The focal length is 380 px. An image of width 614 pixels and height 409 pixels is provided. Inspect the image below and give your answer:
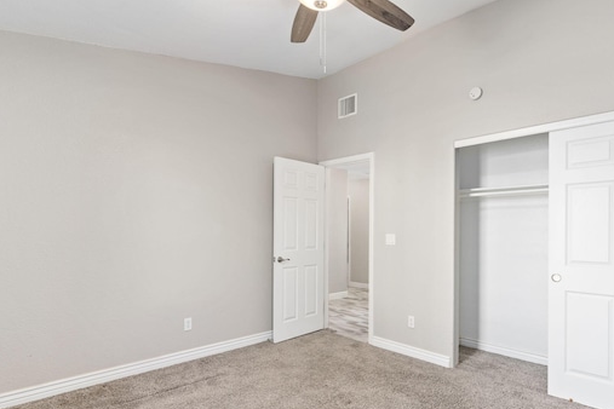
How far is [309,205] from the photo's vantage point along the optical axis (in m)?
4.69

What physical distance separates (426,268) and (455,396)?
1185 mm

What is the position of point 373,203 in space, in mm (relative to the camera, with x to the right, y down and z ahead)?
(754, -4, 4182)

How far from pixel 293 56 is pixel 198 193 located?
69.2 inches

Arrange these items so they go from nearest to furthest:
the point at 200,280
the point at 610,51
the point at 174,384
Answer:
1. the point at 610,51
2. the point at 174,384
3. the point at 200,280

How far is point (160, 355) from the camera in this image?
12.3ft

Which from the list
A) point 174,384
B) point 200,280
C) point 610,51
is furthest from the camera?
point 200,280

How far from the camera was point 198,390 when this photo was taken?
3.15 meters

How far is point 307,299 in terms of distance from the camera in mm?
4622

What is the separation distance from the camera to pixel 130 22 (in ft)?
10.7

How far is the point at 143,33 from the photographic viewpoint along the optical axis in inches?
136

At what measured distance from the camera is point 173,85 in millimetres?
3950

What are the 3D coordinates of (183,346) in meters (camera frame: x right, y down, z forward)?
(-1.24, 1.45, 3.89)

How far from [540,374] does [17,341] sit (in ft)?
14.3

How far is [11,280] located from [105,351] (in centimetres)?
95

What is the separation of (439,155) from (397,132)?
584 mm

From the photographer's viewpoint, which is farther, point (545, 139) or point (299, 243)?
point (299, 243)

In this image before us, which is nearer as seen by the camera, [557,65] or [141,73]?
[557,65]

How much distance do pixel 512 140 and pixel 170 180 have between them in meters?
3.44

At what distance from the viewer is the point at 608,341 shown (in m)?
2.49

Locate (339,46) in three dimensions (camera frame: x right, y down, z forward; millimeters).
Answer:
(346, -1614, 3916)

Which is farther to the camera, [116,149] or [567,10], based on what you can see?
[116,149]

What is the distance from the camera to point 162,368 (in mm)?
3717
